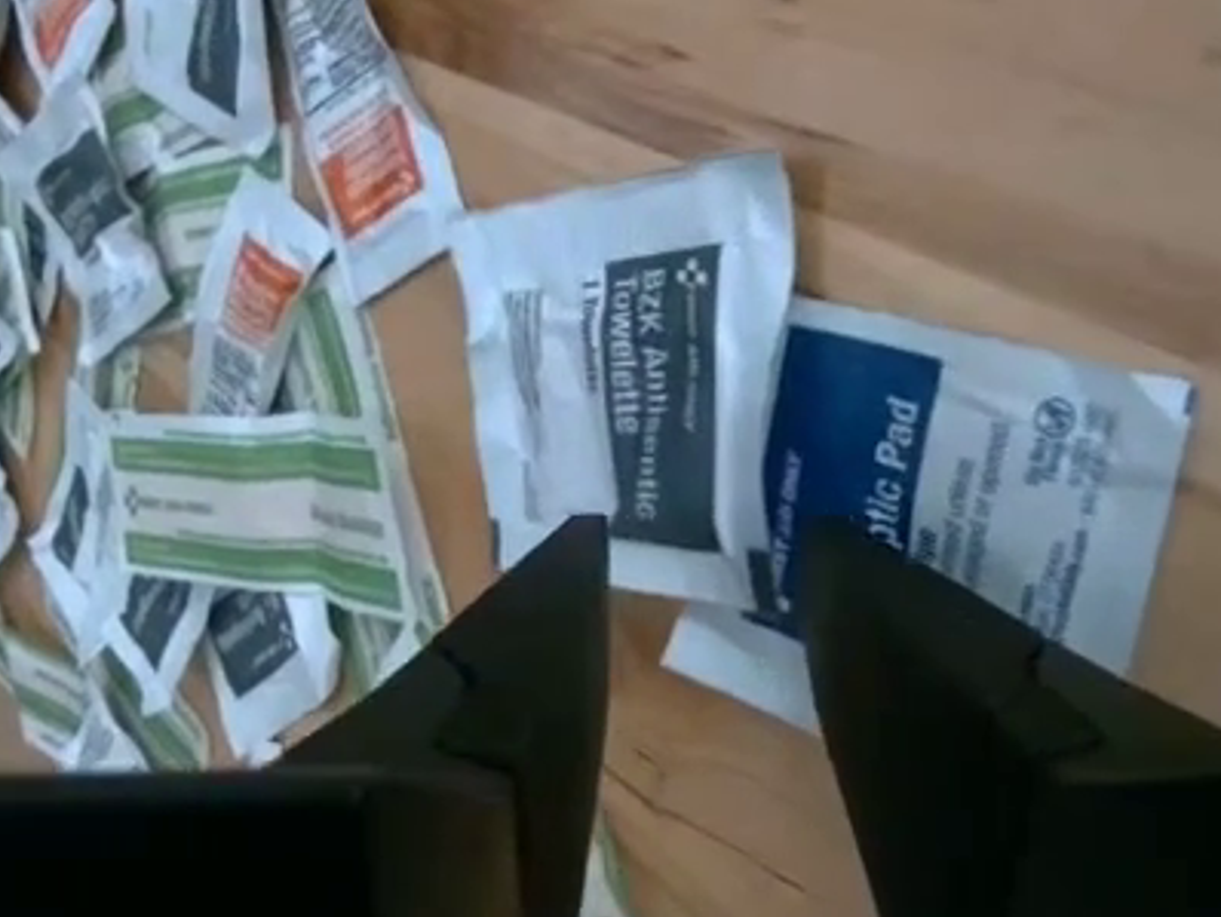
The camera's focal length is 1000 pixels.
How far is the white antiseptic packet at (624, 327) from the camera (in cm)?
13.3
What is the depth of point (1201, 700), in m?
0.09
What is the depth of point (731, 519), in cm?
12.1
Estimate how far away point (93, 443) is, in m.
0.24
